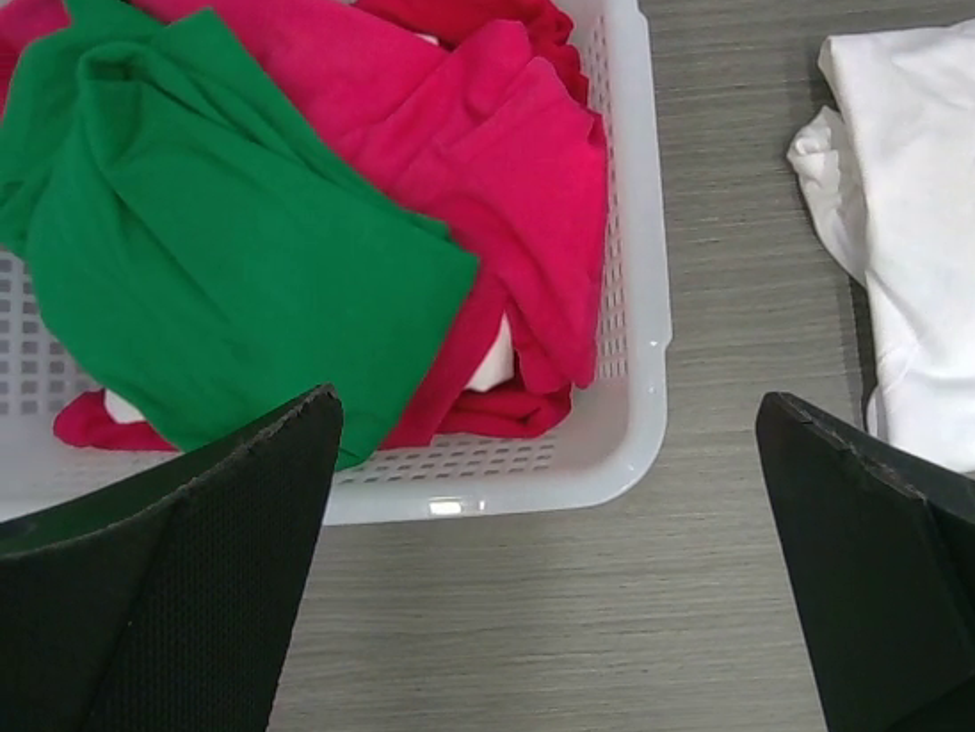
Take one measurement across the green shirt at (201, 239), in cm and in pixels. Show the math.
Physical size ≈ 22.6 cm
Edges: (17, 67), (396, 420)
Apparent size = sqrt((396 - 17)^2 + (420 - 67)^2) = 518 px
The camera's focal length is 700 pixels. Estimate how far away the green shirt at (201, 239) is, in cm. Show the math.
Depth = focal length * physical size / apparent size = 700 * 22.6 / 518 = 30.5 cm
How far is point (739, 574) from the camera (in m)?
0.368
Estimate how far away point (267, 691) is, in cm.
11.1
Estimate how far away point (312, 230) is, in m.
0.277
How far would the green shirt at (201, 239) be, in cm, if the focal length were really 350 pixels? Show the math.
Depth = focal length * physical size / apparent size = 350 * 22.6 / 518 = 15.3 cm
